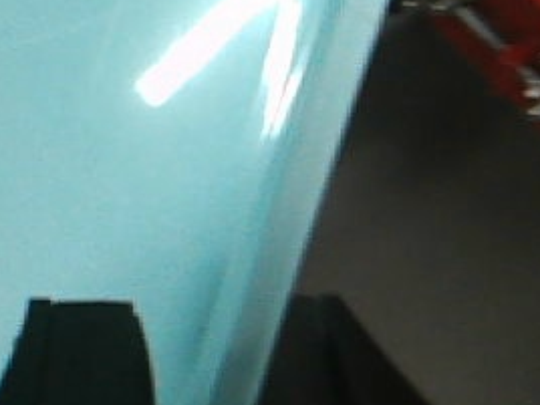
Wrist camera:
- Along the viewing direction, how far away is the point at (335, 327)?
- 10.2 centimetres
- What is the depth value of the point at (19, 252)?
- 19.3 centimetres
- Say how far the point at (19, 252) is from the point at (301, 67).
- 6.6 centimetres
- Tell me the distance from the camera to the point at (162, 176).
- 19.4 centimetres
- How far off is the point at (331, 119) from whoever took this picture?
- 11.8 centimetres
